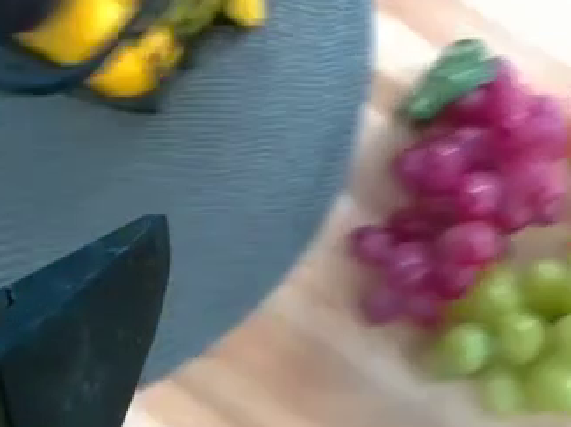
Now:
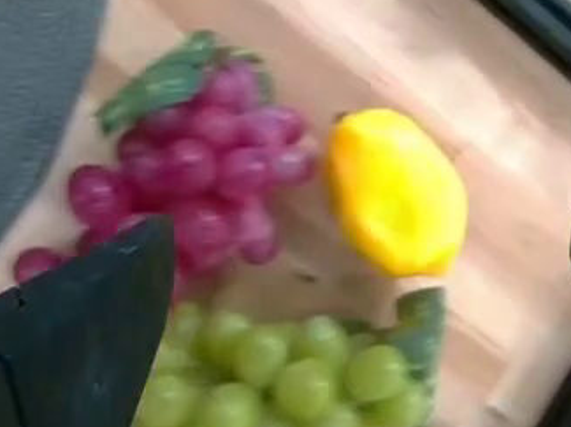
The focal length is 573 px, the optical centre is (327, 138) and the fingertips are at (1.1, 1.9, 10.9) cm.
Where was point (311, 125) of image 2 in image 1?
[568, 108]
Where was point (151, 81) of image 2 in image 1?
[449, 74]
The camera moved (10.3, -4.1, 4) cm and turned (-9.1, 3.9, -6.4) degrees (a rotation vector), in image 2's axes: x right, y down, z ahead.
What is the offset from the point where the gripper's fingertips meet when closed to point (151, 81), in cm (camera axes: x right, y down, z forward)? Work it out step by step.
In image 1: (449, 74)
Lens distortion: small
Corrected for the turn = (449, 74) rotated by (9.1, -3.9, 6.4) degrees = (423, -7)
Shift in x = 423 - 151 = 272 px
Pixels from centre = 423 - 327 = 96 px
Depth = (focal length · move right - pixels from centre · move ahead) / shift = (573 · 10.3 - 96 · 4) / 272 = (5901.9 - 384) / 272 = 5517.9 / 272 = 20.3 cm
Right of the camera = (x - centre x) · depth / focal length = (151 - 327) · 20.3 / 573 = -6.2 cm
Down from the camera = (y - centre y) · depth / focal length = (81 - 138) · 20.3 / 573 = -2.0 cm
Offset = (right, down, depth) - fingertips = (-6.2, -2.0, 20.3) - (1.1, 1.9, 10.9) = (-7.3, -3.9, 9.4) cm
Would closing now pinch that exact spot? no
